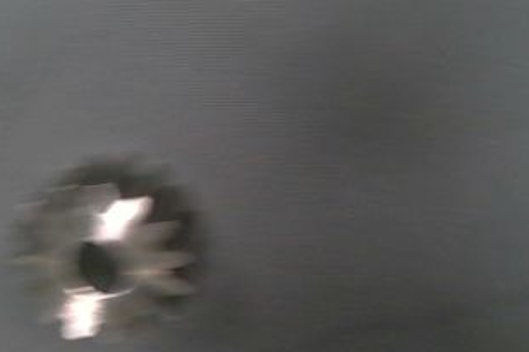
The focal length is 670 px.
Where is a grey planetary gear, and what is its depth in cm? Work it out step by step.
Position in the image: (103, 254)
Endpoints: (70, 171), (145, 321)
Size in pixels = √((145 - 70)² + (321 - 171)²) = 168 px
Actual size ≈ 4.3 cm
Distance from the camera = focal length · actual size / size in pixels = 670 · 4.3 / 168 = 17.1 cm
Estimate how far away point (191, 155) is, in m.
0.16
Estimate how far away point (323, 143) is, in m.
0.16
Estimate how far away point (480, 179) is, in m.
0.16
